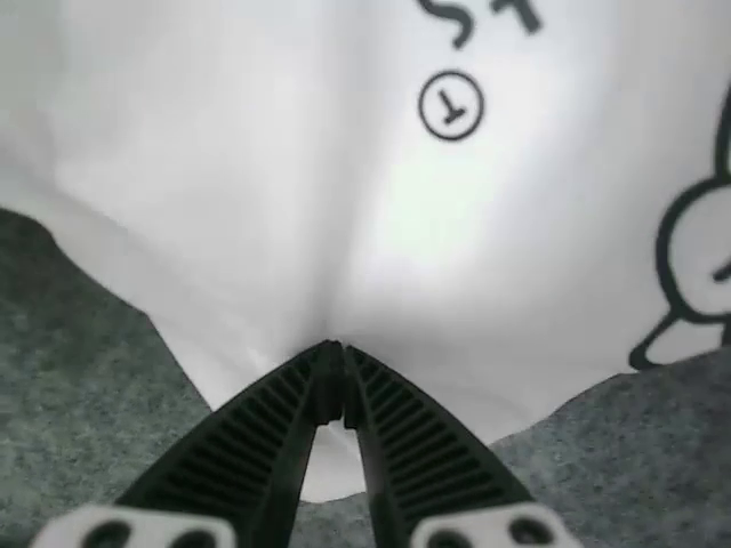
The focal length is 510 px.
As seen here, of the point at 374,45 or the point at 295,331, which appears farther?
the point at 295,331

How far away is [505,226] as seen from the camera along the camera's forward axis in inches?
4.80

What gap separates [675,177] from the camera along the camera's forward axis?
0.389ft

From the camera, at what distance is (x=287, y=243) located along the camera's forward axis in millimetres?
122

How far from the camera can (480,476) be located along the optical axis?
0.088 meters

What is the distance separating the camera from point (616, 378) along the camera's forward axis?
14.0 cm

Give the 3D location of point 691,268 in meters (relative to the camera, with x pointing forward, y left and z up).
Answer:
(0.128, -0.078, 0.001)

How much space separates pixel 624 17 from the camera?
0.105 metres

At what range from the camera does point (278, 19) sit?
0.106 m

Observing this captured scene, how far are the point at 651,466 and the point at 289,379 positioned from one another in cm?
11.3

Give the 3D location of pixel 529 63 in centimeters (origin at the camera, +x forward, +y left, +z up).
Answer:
(11.0, -3.2, 4.5)

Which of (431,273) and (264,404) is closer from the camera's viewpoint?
(264,404)

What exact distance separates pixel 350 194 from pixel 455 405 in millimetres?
62

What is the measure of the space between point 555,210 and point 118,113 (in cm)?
10.2

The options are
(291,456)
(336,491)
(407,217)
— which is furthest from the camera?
(336,491)

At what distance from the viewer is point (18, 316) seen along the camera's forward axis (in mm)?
133

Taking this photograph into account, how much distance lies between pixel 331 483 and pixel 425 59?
12.2cm

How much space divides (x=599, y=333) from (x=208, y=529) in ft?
0.345

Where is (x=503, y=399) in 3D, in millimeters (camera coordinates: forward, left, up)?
(141, -34, -34)

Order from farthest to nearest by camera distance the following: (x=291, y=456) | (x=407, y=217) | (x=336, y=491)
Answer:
(x=336, y=491), (x=407, y=217), (x=291, y=456)

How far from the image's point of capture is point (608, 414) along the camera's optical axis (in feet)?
0.477

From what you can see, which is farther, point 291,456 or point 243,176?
point 243,176

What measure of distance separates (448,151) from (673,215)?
5.6 centimetres
